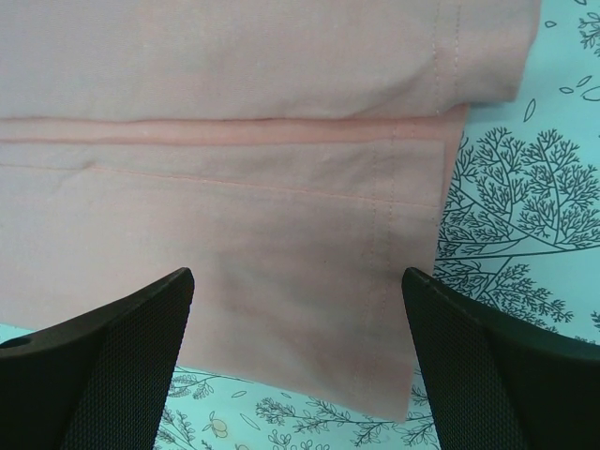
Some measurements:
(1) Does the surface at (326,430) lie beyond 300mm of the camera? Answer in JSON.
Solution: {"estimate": false}
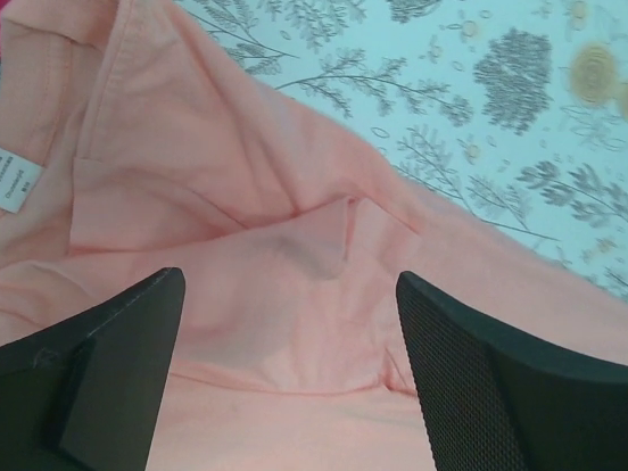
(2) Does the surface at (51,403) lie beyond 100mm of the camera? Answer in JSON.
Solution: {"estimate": false}
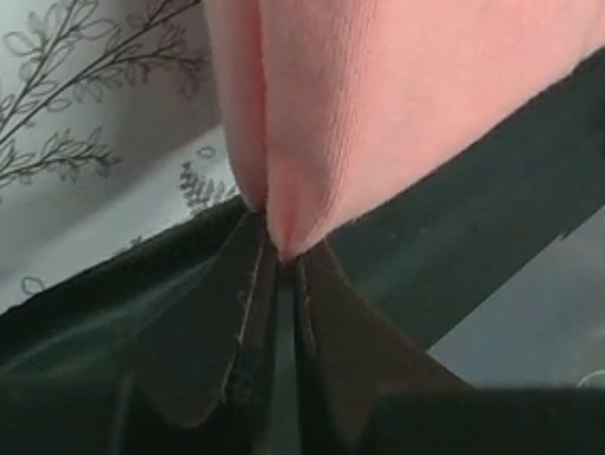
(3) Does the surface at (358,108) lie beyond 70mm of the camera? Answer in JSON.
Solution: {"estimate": true}
